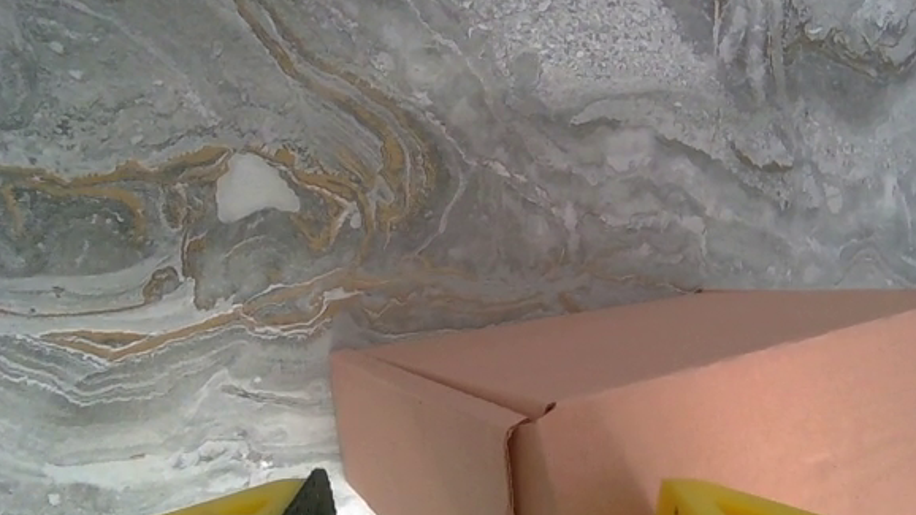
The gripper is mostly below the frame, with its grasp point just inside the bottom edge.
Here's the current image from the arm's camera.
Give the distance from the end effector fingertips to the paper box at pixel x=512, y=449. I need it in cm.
The paper box at pixel x=512, y=449 is 1.2 cm away.
